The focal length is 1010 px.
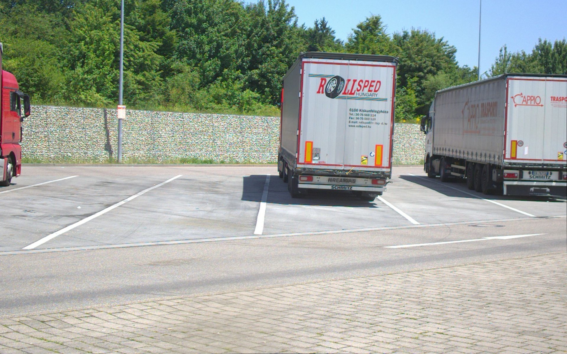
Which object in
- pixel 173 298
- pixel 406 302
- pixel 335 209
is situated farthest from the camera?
pixel 335 209

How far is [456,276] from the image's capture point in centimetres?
1150

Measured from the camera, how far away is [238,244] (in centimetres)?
1679

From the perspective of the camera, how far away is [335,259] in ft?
47.3

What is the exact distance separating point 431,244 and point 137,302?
27.4 ft

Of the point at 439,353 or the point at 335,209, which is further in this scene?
the point at 335,209

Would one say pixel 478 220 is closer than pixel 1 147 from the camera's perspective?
Yes

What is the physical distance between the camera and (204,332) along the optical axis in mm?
7756

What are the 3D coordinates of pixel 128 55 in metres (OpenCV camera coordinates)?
(-7.95, -6.08, 52.62)

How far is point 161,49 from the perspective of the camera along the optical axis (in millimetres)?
53594

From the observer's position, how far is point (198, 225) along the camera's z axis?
20.1 metres

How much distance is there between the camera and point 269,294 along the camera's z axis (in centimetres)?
967

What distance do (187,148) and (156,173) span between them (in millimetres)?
11674

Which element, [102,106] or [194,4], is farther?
[194,4]

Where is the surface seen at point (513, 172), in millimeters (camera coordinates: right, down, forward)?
(7365, -23, 32139)

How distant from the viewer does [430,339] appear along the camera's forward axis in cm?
776

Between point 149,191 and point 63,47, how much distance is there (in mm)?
24189

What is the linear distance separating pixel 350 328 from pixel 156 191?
70.3 feet

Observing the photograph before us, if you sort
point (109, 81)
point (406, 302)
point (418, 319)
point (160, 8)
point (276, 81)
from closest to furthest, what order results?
point (418, 319), point (406, 302), point (109, 81), point (160, 8), point (276, 81)

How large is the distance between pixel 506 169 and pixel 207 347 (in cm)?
2740

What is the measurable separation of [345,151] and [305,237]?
859 centimetres

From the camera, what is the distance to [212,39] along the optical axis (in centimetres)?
5680

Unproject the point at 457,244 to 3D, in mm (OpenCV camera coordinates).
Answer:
(3002, 1205, 17229)
